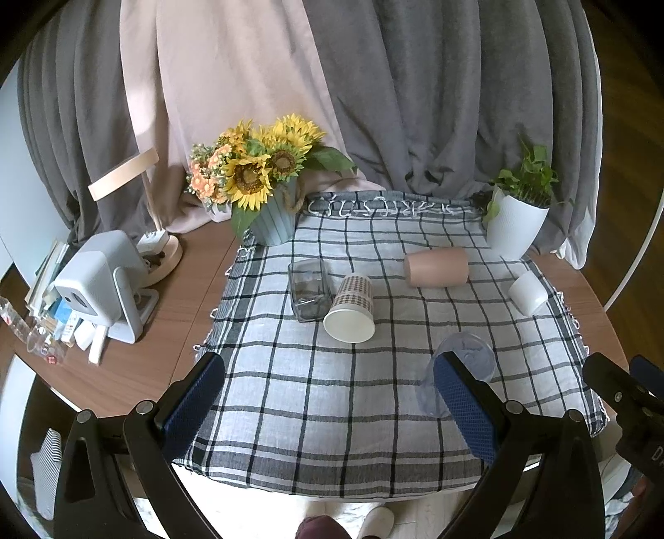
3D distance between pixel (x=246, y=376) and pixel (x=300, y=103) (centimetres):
53.5
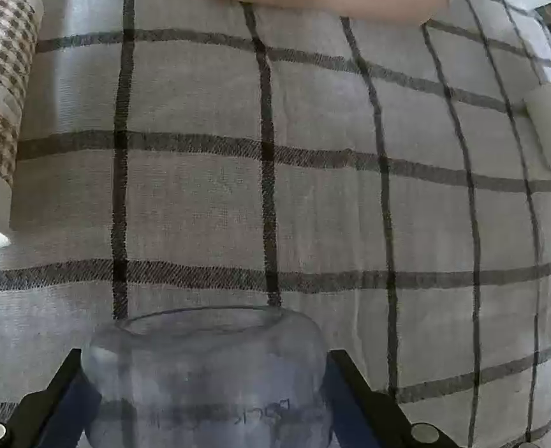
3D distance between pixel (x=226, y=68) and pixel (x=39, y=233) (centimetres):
10.5
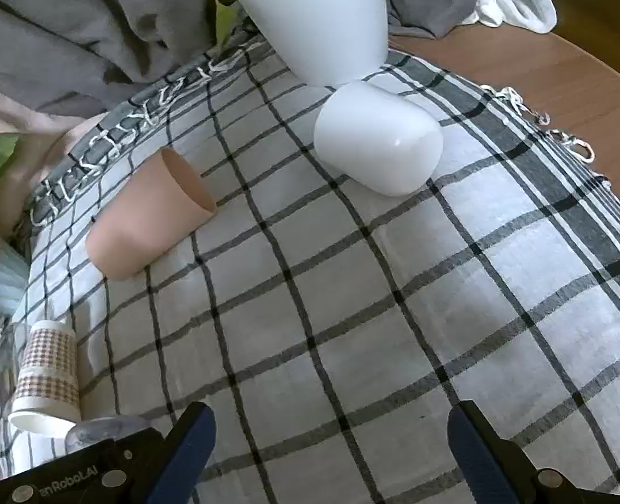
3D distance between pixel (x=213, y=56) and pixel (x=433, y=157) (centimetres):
36.1
